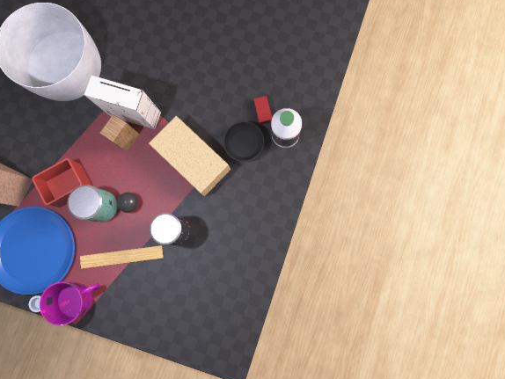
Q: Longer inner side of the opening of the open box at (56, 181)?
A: 9 centimeters.
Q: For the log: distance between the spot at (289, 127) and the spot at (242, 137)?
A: 16 centimeters.
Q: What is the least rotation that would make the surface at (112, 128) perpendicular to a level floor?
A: 90 deg.
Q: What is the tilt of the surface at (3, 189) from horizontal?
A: 90 deg.
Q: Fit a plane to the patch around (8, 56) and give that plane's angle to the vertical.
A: 2 deg.
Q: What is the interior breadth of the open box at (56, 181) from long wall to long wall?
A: 7 centimeters.
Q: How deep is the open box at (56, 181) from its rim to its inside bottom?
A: 6 centimeters.
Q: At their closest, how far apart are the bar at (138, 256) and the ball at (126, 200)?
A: 9 centimeters.
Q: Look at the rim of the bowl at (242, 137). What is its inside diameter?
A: 9 centimeters.
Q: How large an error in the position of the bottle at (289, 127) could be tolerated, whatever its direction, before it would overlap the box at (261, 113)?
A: 1 centimeter.
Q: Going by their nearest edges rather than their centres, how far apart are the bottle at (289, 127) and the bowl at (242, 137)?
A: 2 centimeters.
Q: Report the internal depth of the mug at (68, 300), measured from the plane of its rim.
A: 7 centimeters.
